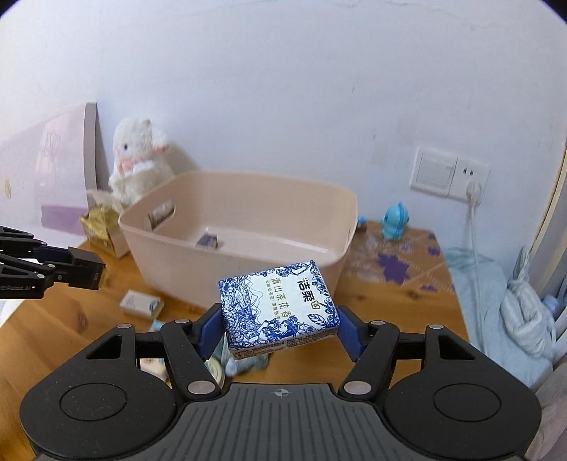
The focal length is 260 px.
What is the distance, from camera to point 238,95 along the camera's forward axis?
45.7cm

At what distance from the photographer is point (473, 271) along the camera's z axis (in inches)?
18.67

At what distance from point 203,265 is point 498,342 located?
494 millimetres

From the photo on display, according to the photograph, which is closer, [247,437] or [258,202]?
[247,437]

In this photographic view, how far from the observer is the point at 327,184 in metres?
0.384

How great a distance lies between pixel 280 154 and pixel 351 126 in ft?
0.497

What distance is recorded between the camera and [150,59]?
1.412 feet

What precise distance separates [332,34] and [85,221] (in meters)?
0.586

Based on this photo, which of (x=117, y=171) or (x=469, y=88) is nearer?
(x=469, y=88)

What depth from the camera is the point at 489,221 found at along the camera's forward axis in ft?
1.511

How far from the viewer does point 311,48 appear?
373 millimetres

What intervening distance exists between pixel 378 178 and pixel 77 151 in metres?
0.763

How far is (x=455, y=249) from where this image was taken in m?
0.520

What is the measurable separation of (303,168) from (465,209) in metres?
0.364

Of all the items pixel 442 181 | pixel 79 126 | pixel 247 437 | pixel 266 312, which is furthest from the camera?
pixel 79 126

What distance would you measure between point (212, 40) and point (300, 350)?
565 millimetres

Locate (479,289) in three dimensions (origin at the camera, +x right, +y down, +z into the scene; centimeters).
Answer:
(40.1, 7.9, 42.2)

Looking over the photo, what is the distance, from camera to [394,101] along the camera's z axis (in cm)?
39.5

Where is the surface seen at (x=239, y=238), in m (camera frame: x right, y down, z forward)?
(-0.073, -0.021, 0.470)

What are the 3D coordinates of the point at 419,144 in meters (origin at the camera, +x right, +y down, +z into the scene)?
(0.264, -0.202, 0.426)

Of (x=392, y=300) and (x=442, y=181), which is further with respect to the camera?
(x=442, y=181)

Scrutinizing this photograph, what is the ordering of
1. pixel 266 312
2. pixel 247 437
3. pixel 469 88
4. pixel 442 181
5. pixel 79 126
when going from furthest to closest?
1. pixel 79 126
2. pixel 442 181
3. pixel 469 88
4. pixel 266 312
5. pixel 247 437

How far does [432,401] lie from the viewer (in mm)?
47
